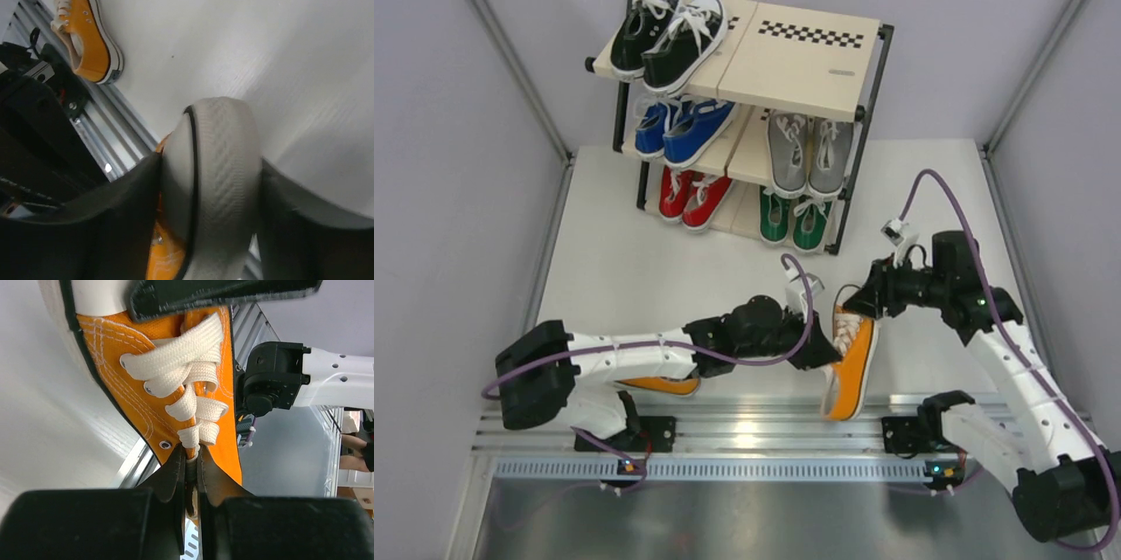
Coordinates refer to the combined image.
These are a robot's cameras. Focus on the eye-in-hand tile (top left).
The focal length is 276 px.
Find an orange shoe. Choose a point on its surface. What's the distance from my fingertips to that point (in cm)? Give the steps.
Where the fingertips would meet: pixel (204, 157), depth ≈ 14.9 cm
Orange shoe: pixel (85, 27), depth ≈ 43.0 cm
Ahead = object depth - fingertip depth = 43.0 - 14.9 = 28.1 cm
Right of the fingertips ≈ -19.5 cm
Down from the fingertips ≈ -16.7 cm
Straight-line distance = √(ahead² + right² + down²) = √(28.1² + (-19.5)² + (-16.7)²) = 38.1 cm
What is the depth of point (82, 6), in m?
0.455
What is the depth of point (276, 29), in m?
0.319
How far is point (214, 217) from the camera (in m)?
0.111
